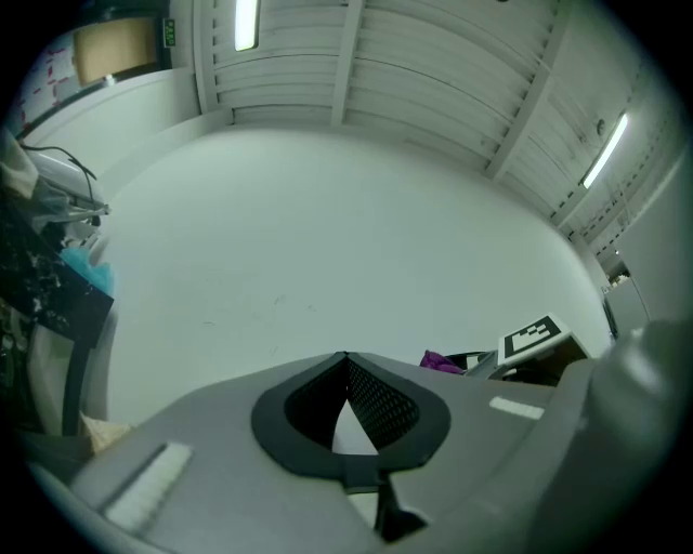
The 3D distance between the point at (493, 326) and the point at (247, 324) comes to 0.61 m.
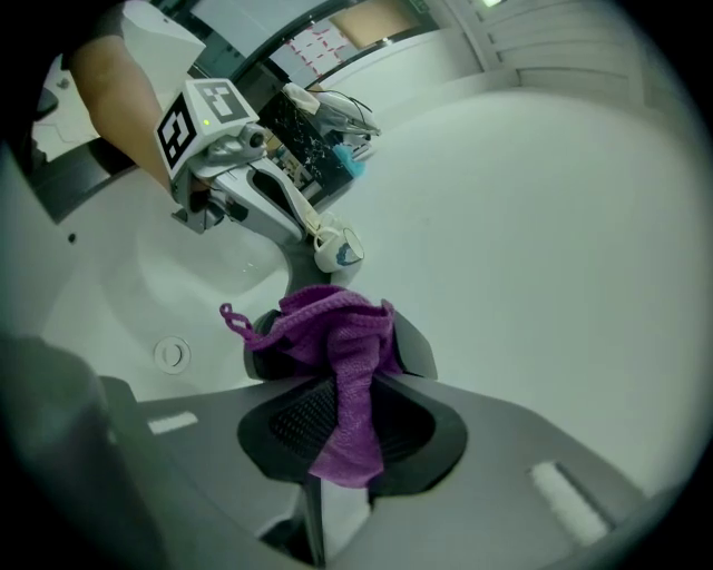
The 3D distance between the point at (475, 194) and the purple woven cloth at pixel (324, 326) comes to 0.39 m.
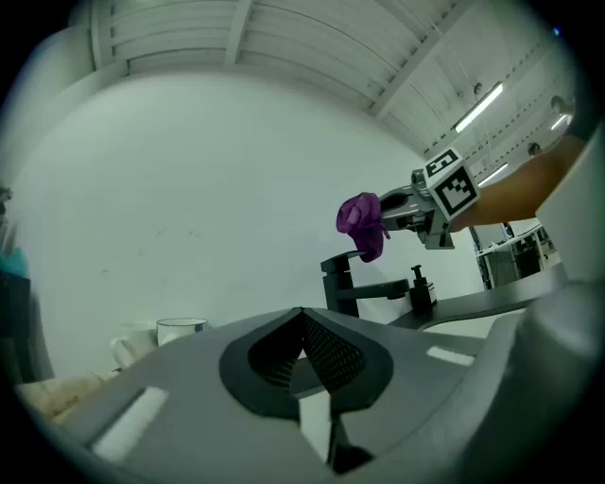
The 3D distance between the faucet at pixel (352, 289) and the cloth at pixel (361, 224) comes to 0.11 m.
